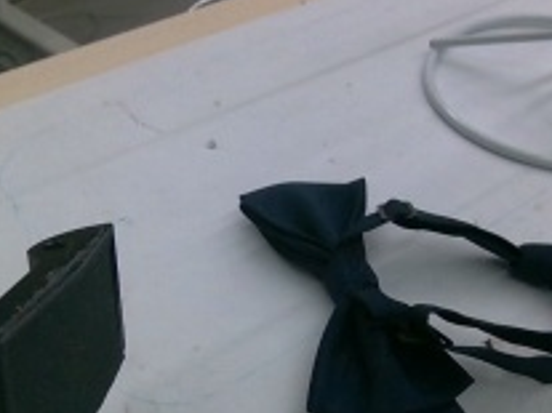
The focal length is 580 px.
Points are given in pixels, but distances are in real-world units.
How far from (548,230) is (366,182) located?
0.08m

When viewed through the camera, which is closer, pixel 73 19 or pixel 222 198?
pixel 222 198

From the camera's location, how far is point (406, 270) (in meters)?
0.22

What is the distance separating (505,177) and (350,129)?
0.08 meters

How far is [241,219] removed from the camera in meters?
0.25

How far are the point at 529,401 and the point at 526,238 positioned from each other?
7.3 centimetres

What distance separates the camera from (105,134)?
29.2 cm

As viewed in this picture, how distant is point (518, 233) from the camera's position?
0.23 meters

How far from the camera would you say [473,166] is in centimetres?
26.5

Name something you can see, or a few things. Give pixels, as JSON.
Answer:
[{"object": "bow tie", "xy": [364, 310]}]

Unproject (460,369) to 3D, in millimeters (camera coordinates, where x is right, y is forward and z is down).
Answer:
(58, 179, 51)

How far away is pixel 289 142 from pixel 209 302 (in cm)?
9.8

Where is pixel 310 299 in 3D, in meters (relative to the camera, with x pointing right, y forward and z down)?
(0.013, 0.216, 0.035)

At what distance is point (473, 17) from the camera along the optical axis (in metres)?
0.36

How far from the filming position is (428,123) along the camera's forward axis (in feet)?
0.94

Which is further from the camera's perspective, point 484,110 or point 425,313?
point 484,110

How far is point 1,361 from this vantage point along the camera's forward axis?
0.06 metres

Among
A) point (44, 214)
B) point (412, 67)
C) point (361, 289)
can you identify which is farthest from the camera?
point (412, 67)
